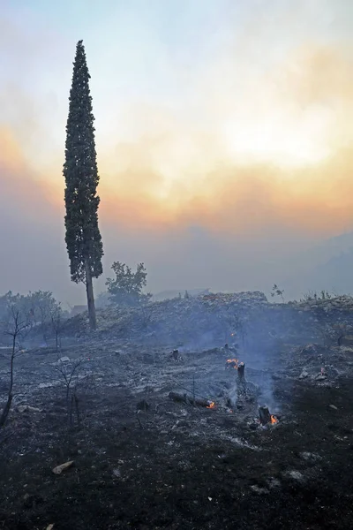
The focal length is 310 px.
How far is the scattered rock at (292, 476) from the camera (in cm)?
574.2
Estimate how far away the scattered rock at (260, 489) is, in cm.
534.4
